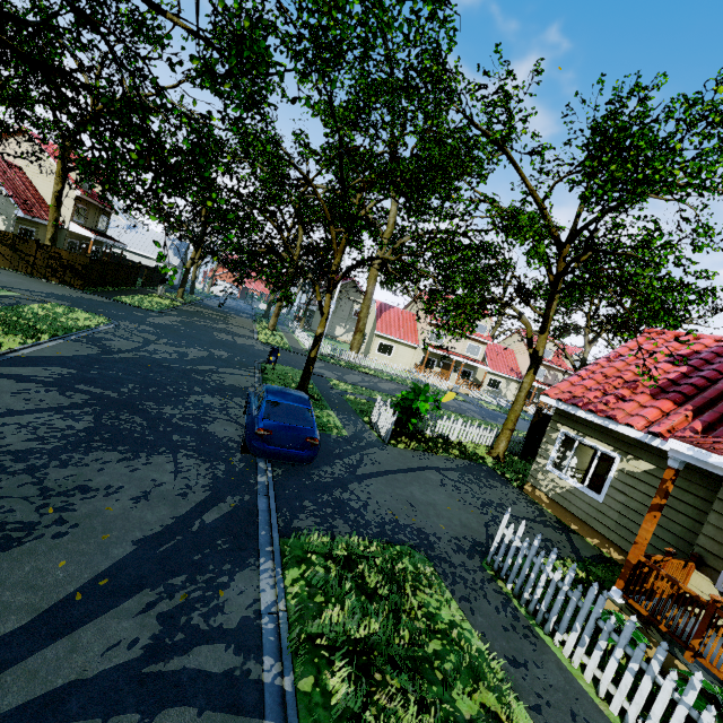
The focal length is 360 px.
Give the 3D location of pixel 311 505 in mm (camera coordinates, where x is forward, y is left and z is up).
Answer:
(7320, 1018, -2917)

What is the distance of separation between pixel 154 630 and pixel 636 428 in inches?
414

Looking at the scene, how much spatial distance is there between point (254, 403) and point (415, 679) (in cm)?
675

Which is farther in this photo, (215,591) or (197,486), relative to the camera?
(197,486)

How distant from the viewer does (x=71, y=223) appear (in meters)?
29.9

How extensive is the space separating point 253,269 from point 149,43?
6947 mm

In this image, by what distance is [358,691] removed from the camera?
389 centimetres

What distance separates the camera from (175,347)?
55.4 feet

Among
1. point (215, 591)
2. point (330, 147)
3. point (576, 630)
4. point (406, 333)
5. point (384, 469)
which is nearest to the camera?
point (215, 591)

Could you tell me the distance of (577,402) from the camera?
10.7 metres

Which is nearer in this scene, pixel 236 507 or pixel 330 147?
pixel 236 507

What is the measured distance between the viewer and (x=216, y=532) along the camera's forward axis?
5.70 meters

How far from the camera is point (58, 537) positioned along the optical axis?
15.3 feet

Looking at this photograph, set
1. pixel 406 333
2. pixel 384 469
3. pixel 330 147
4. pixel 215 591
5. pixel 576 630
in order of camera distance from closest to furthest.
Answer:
pixel 215 591 < pixel 576 630 < pixel 384 469 < pixel 330 147 < pixel 406 333

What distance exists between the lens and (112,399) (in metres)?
9.17

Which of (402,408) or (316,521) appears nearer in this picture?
(316,521)

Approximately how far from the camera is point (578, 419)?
36.4ft

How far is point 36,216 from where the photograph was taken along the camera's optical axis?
1026 inches

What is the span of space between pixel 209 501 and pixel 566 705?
5.91m

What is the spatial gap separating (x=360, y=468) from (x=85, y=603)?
21.7 feet

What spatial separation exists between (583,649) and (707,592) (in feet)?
12.0

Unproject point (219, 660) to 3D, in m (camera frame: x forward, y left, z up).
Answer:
(3.84, 1.51, -3.17)

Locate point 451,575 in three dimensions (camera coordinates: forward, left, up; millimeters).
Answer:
(6418, -1594, -3801)
